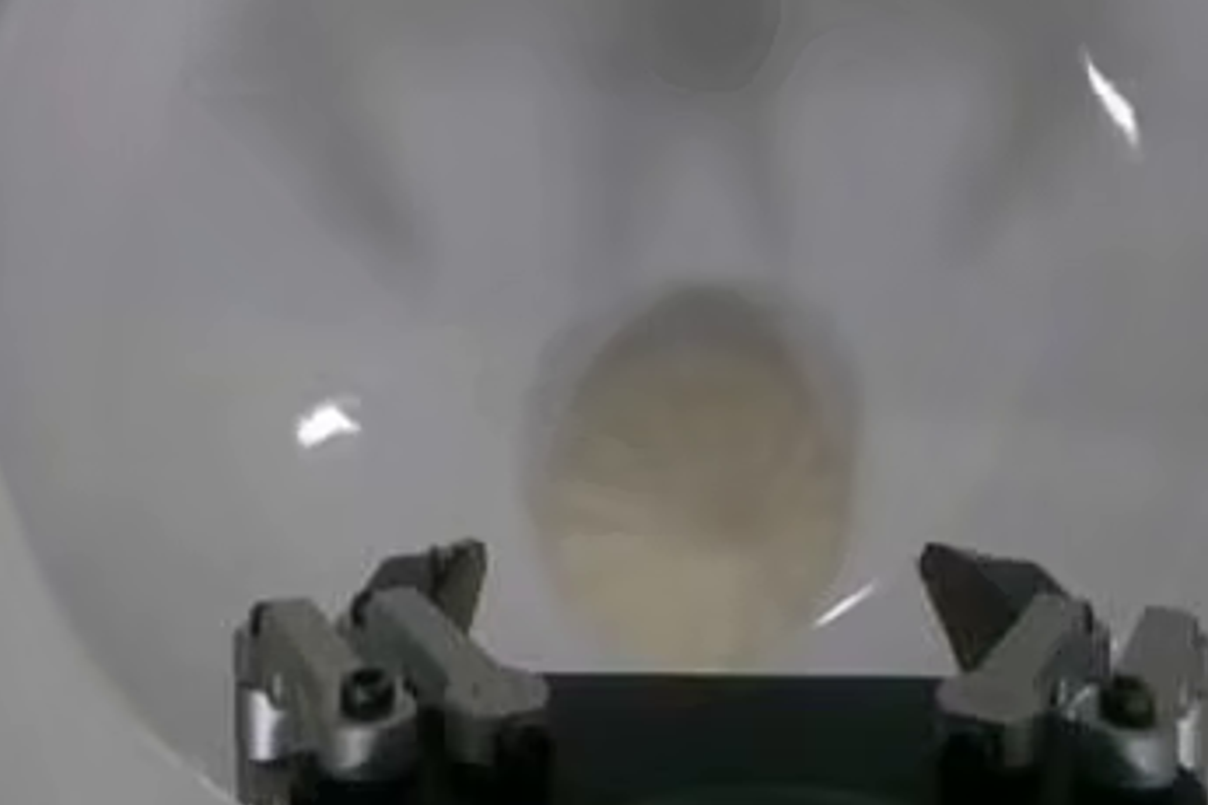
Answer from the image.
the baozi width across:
9 centimeters
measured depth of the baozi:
30 centimeters
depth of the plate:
27 centimeters
